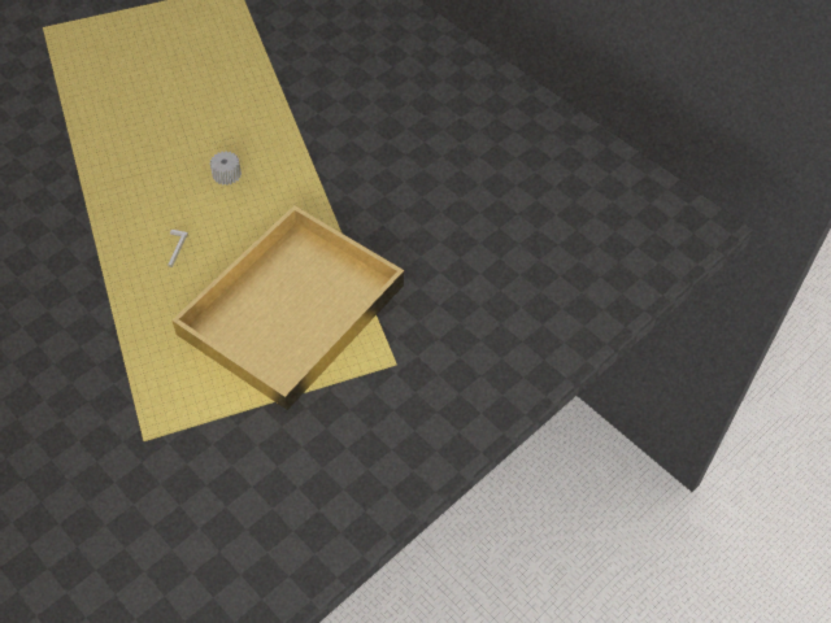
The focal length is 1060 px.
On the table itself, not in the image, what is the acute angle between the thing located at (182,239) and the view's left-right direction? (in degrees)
77°
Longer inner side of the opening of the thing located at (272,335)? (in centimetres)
15.5 cm
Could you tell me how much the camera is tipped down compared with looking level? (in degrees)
55°
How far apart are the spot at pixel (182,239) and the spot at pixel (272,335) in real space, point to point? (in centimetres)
14.1 cm
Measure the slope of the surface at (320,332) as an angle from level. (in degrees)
0°
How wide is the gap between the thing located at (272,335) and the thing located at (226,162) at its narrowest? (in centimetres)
7.9 cm
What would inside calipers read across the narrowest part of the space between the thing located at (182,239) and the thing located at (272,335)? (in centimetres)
5.4 cm
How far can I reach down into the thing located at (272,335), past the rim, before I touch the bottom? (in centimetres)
1.9 cm
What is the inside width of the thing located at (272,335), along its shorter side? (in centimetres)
12.0 cm
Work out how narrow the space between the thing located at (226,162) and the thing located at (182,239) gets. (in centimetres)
6.7 cm
